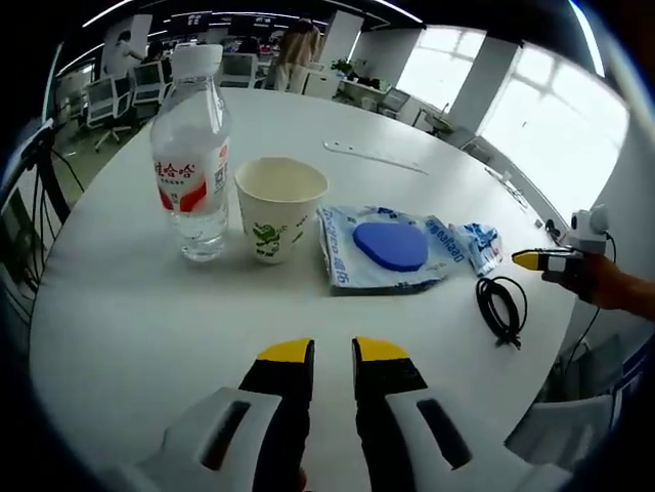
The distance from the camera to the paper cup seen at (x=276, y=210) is 0.143 metres.
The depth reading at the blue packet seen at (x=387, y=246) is 0.245 metres.
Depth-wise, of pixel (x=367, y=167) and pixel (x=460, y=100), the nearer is pixel (x=367, y=167).
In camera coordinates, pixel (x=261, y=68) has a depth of 1.784 metres.
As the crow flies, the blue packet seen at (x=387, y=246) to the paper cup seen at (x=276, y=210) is 0.145 metres.
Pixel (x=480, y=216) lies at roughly 0.461 metres from the camera.
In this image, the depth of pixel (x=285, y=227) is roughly 0.160 metres.
